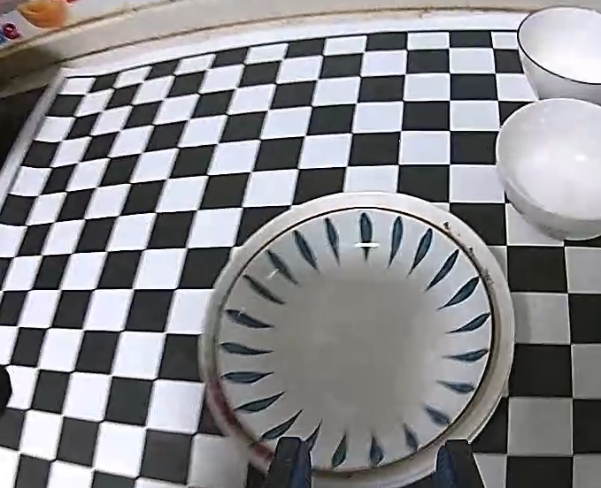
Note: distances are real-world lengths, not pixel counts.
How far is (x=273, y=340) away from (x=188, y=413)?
0.284 ft

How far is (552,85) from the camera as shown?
389mm

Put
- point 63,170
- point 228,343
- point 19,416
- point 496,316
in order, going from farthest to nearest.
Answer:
point 63,170 > point 19,416 > point 228,343 > point 496,316

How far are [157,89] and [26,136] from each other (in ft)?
0.582

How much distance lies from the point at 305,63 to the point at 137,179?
0.203 m

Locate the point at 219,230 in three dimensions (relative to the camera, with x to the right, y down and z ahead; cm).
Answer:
(-6.8, -1.2, 45.3)

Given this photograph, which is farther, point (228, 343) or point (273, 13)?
point (273, 13)

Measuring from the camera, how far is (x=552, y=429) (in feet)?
0.991

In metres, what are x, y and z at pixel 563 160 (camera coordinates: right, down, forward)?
(0.187, -0.065, 0.360)

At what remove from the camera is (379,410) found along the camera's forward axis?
31.7 cm

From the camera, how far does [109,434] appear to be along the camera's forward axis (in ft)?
1.256

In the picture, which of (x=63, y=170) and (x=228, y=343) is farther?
(x=63, y=170)

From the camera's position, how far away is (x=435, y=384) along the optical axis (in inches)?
12.34

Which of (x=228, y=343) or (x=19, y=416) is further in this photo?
(x=19, y=416)

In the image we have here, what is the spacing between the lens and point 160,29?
2.095 ft

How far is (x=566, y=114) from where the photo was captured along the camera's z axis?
0.363 meters

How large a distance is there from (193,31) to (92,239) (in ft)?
0.983

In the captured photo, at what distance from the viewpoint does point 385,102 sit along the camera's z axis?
48.3 centimetres

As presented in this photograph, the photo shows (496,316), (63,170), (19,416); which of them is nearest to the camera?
(496,316)

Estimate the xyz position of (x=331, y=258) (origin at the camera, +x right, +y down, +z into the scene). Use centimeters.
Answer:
(2.2, 1.0, 38.1)

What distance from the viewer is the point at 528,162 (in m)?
0.367

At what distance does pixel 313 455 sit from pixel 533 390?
0.482 feet

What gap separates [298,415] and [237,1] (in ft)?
1.559
